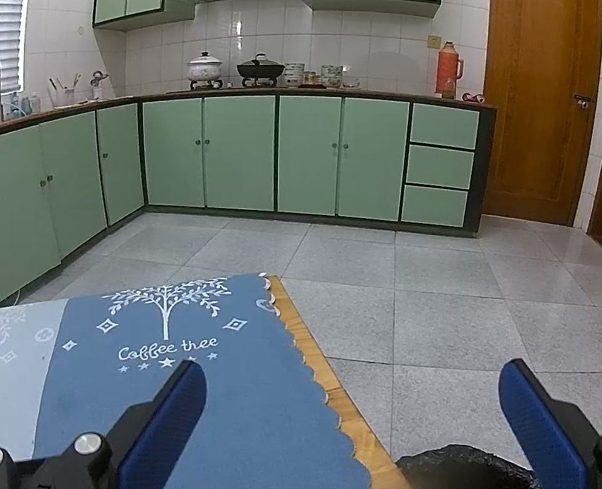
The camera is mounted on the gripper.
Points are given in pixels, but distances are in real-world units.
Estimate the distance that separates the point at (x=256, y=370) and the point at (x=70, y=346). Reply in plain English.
The vector from the point at (x=256, y=370) to the point at (x=70, y=346) has a length of 263 millimeters.
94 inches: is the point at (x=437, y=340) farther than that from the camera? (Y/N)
N
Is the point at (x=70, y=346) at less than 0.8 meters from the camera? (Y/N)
Y
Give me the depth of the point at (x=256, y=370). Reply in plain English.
Measured from the camera, the point at (x=256, y=370) is 424 millimeters away.
